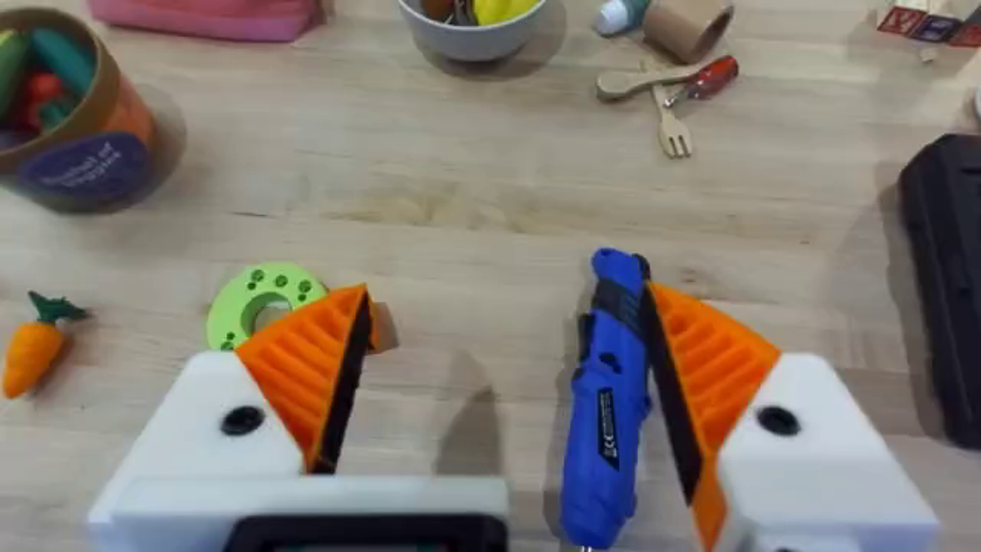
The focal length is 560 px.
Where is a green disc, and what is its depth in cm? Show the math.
Location: (270, 282)
Opposite edges: (208, 327), (304, 270)
Size in pixels = √((304 - 208)² + (327 - 270)²) = 112 px
True size ≈ 7.9 cm
Depth = focal length × true size / size in pixels = 560 × 7.9 / 112 = 39.5 cm
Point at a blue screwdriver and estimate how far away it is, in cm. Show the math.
Location: (610, 399)
Opposite edges: (573, 396), (650, 403)
Size in pixels = √((650 - 573)² + (403 - 396)²) = 77 px
True size ≈ 5.1 cm
Depth = focal length × true size / size in pixels = 560 × 5.1 / 77 = 37.1 cm
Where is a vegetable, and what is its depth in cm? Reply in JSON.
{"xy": [36, 342], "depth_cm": 39.7}
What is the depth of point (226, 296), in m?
0.415
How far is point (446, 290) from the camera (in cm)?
43.8
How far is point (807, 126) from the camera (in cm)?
49.7
